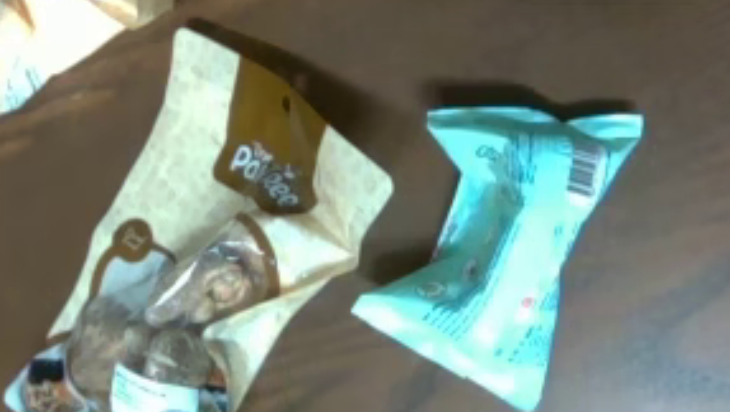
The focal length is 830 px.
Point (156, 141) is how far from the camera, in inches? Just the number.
16.8

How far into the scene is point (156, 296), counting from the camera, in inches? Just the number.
15.5

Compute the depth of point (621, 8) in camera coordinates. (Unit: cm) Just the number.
37.5

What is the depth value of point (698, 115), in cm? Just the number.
36.7

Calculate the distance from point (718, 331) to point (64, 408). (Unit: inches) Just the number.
12.1

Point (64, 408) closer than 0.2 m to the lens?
no

